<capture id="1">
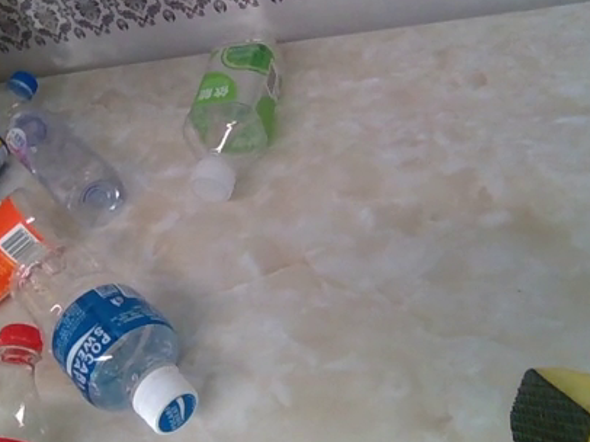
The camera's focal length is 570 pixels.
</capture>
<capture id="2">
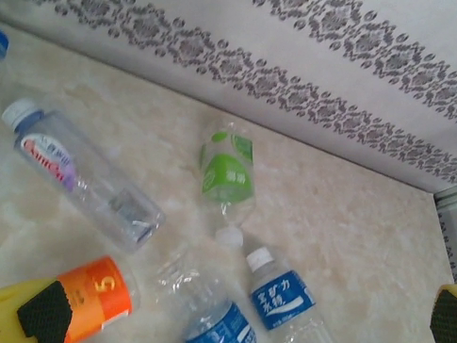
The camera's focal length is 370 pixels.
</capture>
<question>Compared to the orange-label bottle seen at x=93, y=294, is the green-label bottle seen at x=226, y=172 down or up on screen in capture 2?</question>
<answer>up</answer>
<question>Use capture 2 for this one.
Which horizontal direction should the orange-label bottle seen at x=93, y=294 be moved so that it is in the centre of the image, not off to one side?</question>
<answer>right</answer>
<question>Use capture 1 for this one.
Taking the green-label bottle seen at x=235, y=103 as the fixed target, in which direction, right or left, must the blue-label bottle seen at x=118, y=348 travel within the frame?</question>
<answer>right</answer>
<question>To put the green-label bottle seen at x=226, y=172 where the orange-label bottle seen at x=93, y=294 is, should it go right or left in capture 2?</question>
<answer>left</answer>
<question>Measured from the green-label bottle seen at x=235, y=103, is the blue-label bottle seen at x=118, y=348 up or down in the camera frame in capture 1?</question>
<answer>down</answer>
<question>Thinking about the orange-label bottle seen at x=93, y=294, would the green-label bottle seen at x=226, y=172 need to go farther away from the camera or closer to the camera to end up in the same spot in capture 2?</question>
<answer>closer</answer>
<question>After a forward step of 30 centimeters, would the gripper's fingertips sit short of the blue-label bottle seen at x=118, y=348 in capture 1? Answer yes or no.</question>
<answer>no</answer>
